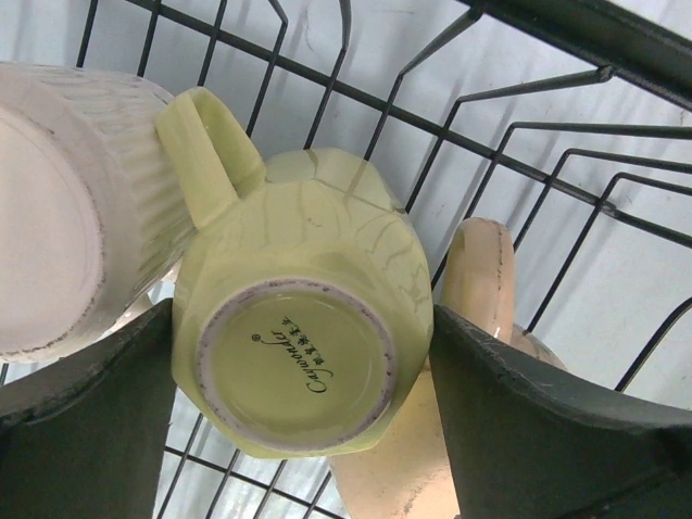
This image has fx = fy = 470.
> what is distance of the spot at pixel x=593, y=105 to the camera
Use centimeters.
From the lens, the spot at pixel x=593, y=105 is about 22.2cm away.
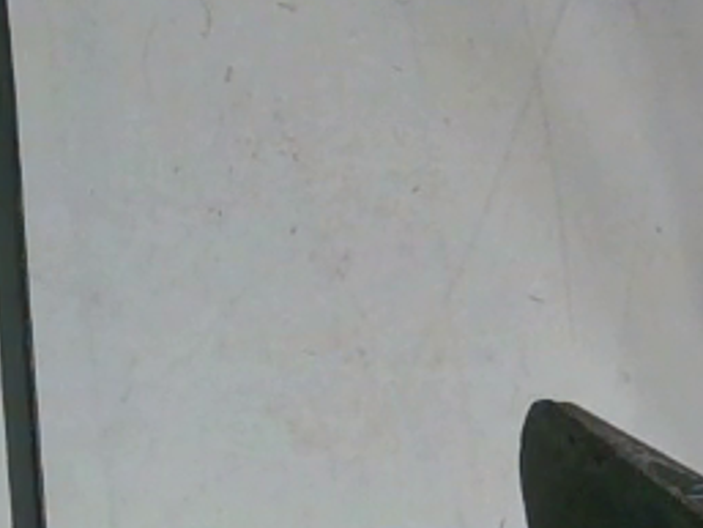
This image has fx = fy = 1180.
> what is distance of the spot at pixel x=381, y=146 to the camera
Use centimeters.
From the lens, the spot at pixel x=381, y=146 is about 46.9cm away.
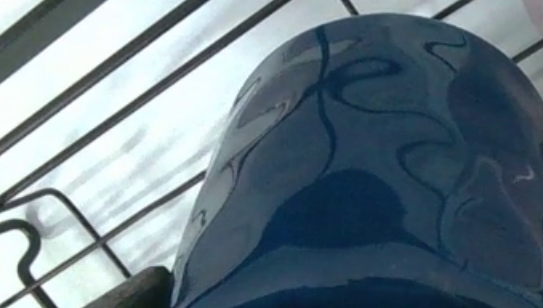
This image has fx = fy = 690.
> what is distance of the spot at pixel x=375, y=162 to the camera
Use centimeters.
From the lens, the spot at pixel x=375, y=162 is about 11.7cm away.
